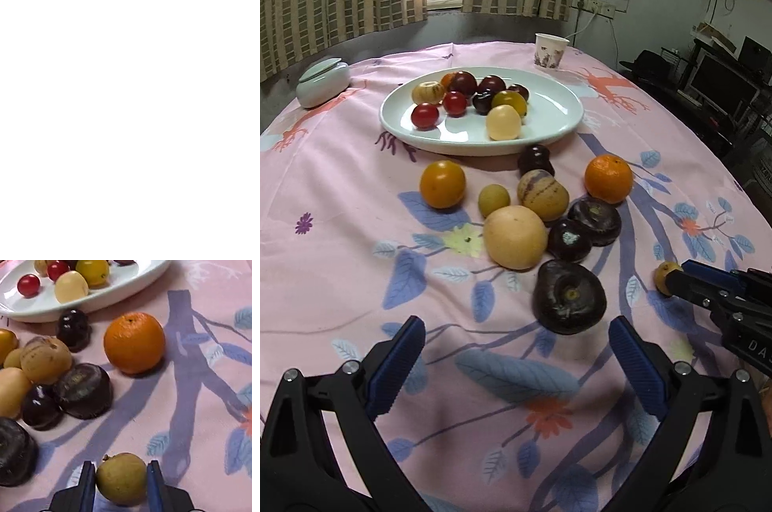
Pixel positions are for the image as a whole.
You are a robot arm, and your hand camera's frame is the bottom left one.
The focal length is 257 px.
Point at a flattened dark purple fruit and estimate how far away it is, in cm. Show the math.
Pixel: (83, 391)
Edges: (64, 413), (106, 372)
Size in the image = √((106 - 64)² + (413 - 372)²) = 59 px
Actual size ≈ 4.0 cm
Distance = focal length × actual size / size in the image = 257 × 4.0 / 59 = 17.4 cm
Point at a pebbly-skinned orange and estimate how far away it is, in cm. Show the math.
Pixel: (134, 343)
Edges: (121, 315), (149, 371)
Size in the image = √((149 - 121)² + (371 - 315)²) = 63 px
Actual size ≈ 4.6 cm
Distance = focal length × actual size / size in the image = 257 × 4.6 / 63 = 18.8 cm
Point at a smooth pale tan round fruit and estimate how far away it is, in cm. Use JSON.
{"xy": [6, 391], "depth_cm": 18.0}
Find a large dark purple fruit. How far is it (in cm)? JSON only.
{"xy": [6, 451], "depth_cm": 15.2}
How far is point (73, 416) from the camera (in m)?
0.178
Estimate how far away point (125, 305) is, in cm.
25.2
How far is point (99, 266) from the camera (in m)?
0.258
